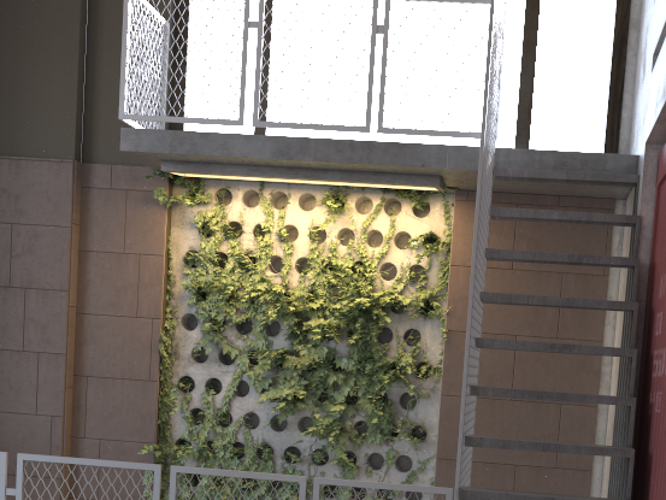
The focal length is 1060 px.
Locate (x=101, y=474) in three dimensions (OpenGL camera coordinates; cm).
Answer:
(-189, -182, -866)

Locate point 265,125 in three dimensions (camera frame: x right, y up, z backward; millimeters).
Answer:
(-460, 843, -7808)

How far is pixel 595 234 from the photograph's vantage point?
810 cm

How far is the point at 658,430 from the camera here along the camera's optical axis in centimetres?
569

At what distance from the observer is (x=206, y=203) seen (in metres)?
8.81

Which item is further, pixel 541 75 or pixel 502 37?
pixel 541 75

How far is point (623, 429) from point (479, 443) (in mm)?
1039

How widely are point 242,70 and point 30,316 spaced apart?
2674mm

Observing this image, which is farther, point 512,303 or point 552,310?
point 552,310

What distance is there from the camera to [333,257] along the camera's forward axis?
862 cm

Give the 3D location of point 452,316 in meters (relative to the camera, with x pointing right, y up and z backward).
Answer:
(0.92, -0.50, -8.23)

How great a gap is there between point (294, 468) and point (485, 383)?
1.72 metres

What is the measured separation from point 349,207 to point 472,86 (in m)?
1.34

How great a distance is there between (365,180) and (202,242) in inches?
64.2

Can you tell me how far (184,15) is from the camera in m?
9.07

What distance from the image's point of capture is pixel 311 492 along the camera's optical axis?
27.4 feet

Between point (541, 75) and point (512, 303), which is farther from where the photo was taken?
point (541, 75)

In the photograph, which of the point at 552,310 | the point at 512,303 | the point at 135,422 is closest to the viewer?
the point at 512,303

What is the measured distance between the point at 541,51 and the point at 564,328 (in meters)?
2.16

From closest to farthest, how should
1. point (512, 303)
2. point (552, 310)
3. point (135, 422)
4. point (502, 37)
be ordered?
point (512, 303), point (502, 37), point (552, 310), point (135, 422)

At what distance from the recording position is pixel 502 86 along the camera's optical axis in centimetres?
857

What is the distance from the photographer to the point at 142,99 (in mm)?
8425

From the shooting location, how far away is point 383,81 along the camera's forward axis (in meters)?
7.68
